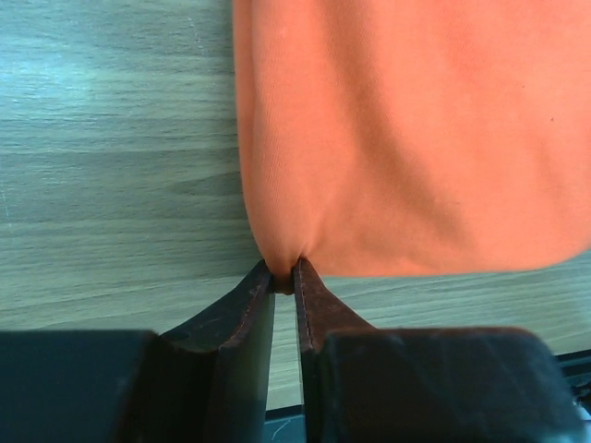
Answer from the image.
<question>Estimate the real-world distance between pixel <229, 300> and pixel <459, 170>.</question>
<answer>0.095 meters</answer>
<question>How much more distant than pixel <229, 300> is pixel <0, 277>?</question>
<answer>0.023 meters</answer>
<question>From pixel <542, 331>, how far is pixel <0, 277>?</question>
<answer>0.328 meters</answer>
